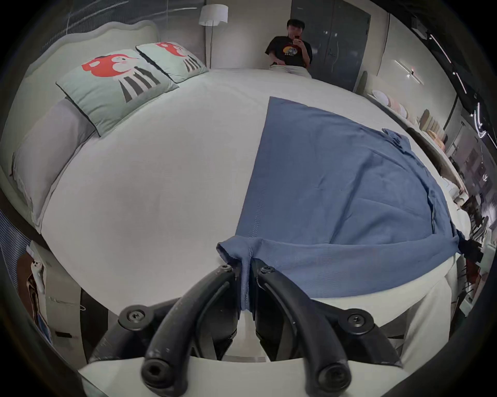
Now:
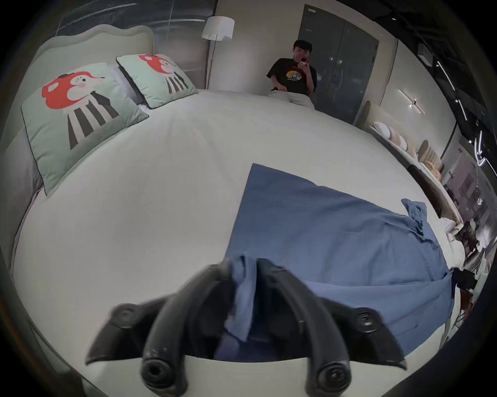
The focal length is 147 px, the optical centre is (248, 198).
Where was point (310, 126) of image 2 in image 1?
[307, 87]
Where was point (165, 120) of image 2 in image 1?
[196, 86]
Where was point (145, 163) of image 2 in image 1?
[201, 102]
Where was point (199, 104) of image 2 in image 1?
[216, 77]
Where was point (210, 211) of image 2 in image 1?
[254, 112]
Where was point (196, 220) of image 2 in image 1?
[248, 114]
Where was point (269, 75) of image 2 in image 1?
[267, 52]
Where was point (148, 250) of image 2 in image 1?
[224, 124]
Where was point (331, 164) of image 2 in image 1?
[321, 104]
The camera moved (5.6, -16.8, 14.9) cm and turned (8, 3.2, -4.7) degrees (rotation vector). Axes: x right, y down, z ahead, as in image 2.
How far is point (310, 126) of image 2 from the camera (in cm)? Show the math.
In image 1: (307, 87)
Lens distortion: too large to triangulate
Depth ≈ 52.2 cm
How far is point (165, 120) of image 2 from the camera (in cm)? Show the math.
In image 1: (196, 86)
Lens distortion: too large to triangulate
Depth ≈ 37.7 cm
